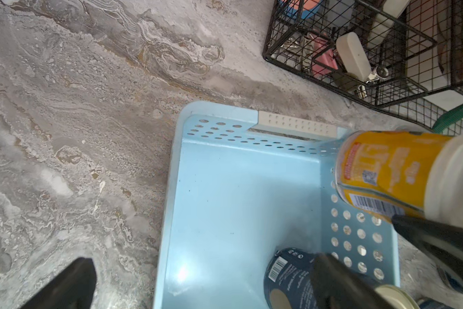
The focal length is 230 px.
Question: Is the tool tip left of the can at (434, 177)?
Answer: Yep

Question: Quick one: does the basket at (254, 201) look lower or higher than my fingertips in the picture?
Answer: Higher

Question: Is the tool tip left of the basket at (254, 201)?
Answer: Yep

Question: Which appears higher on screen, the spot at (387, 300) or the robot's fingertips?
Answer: The robot's fingertips

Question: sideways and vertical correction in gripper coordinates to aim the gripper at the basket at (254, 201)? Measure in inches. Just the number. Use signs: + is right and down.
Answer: (2.2, 3.7)

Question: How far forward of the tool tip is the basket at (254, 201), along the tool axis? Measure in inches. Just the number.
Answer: 5.4

